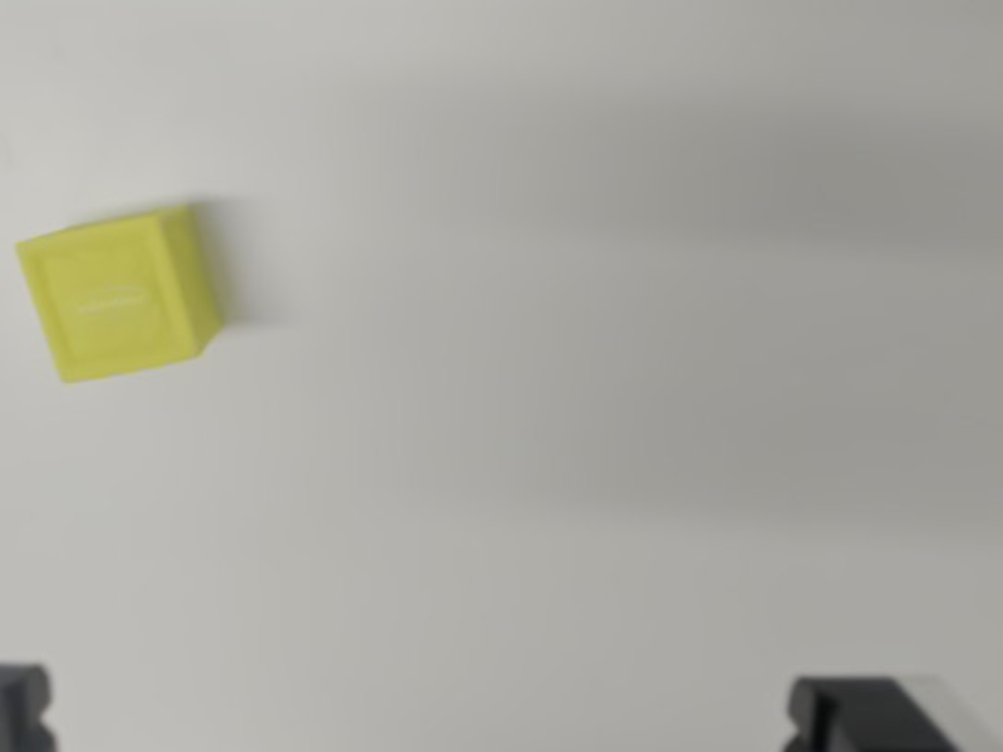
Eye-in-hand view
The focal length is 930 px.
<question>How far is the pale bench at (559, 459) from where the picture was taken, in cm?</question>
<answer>About 43.3 centimeters from the camera.</answer>
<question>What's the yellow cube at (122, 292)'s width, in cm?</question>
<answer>Just about 7.6 centimeters.</answer>
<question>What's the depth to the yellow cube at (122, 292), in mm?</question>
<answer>It's 354 millimeters away.</answer>
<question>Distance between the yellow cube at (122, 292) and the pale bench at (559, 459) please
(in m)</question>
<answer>Estimated: 0.204 meters.</answer>
